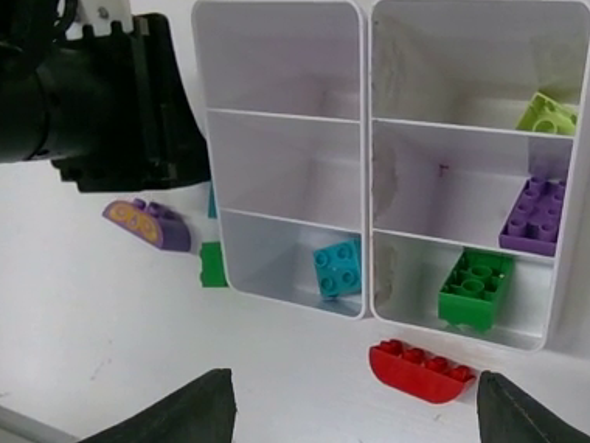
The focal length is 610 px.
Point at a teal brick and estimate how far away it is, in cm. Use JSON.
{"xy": [339, 266], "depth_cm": 39.2}
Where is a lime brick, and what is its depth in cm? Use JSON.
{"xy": [547, 114], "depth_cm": 35.3}
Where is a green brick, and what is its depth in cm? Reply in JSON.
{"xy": [475, 285], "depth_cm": 35.6}
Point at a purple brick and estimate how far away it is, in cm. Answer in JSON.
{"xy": [536, 212], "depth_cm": 33.3}
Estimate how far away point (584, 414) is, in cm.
36.0
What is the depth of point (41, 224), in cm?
52.7
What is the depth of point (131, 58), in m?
0.33
